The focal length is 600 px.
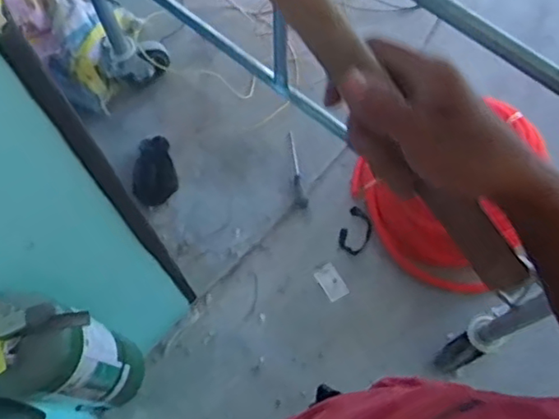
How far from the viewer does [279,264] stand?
154.3 cm

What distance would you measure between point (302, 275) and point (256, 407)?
1.128 feet

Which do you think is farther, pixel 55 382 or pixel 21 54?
pixel 55 382

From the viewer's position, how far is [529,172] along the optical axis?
34.8cm

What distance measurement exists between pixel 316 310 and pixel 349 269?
0.464 ft

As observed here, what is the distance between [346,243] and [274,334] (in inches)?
12.00

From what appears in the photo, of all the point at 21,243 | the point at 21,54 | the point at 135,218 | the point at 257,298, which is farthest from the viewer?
the point at 257,298

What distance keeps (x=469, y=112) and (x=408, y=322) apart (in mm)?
1197

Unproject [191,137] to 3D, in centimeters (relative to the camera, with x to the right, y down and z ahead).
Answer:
(-25.5, -20.8, 172.1)

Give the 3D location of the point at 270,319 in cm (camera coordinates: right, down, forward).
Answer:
(-2.1, 27.2, 148.0)

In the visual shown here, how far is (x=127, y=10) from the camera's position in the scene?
175.1 cm

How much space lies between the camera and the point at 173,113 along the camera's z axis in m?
1.719

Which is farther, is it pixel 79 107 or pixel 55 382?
pixel 79 107

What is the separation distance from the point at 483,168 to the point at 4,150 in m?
1.020

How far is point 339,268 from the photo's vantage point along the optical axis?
1552 millimetres

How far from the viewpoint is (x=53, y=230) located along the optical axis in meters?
1.235

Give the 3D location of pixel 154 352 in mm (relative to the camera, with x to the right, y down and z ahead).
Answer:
(-300, 346, 1437)

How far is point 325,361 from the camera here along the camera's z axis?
55.91 inches

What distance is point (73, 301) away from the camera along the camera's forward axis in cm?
130.7

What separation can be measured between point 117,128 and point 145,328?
63.1 cm

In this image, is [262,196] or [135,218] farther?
[262,196]

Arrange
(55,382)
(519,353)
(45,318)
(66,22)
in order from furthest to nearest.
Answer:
(66,22) > (519,353) > (55,382) > (45,318)

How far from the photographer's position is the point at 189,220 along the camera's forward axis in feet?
5.231
